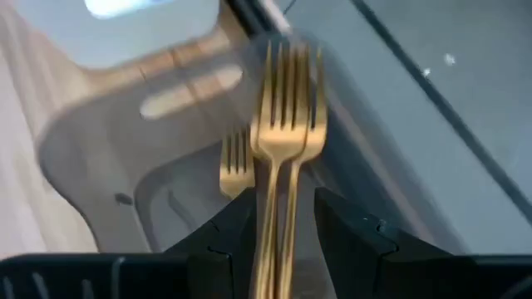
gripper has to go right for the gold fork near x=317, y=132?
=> yes
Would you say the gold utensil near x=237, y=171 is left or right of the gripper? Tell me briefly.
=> left
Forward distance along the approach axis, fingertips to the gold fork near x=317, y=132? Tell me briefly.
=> Looks like 45 millimetres.
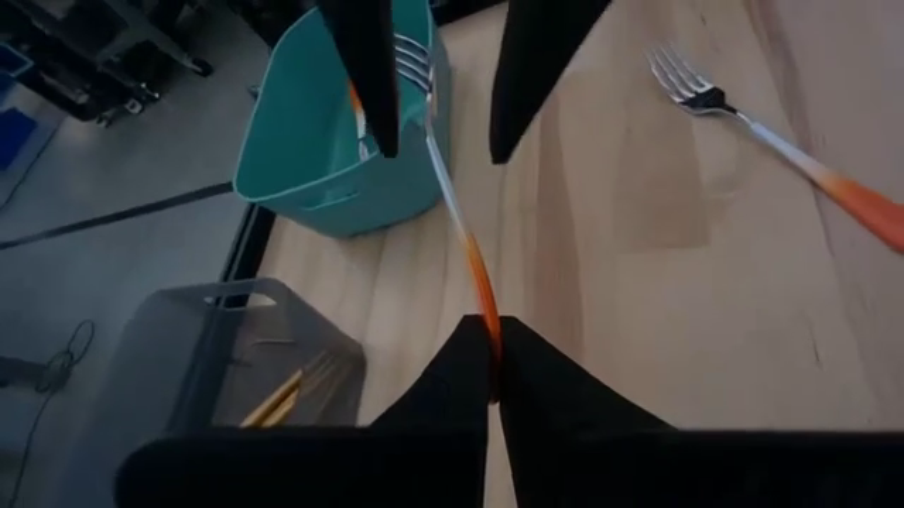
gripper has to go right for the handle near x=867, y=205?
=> yes
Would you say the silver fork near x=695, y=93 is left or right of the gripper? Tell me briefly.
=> right
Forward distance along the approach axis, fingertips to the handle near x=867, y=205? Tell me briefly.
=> Looks like 103 millimetres.
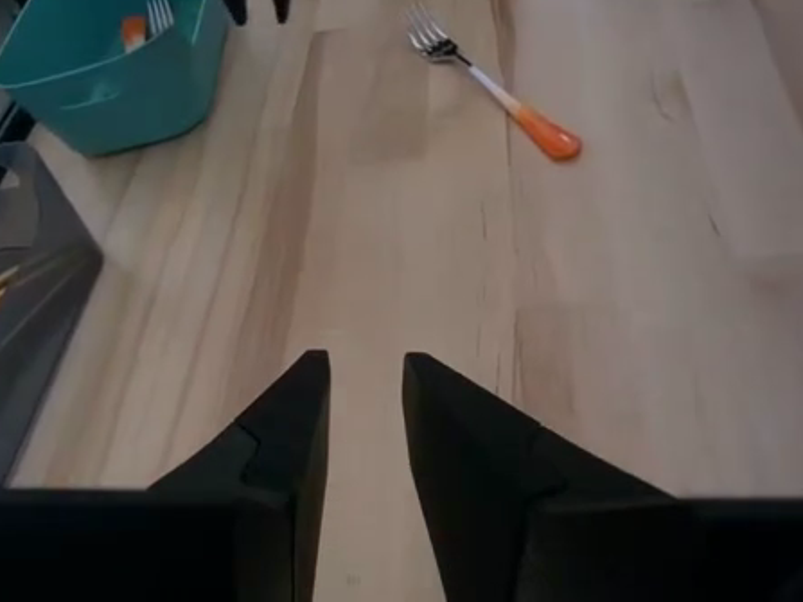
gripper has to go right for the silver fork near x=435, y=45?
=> yes
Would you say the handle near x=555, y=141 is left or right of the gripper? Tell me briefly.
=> right
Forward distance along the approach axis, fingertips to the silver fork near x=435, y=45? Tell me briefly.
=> Looks like 326 millimetres.
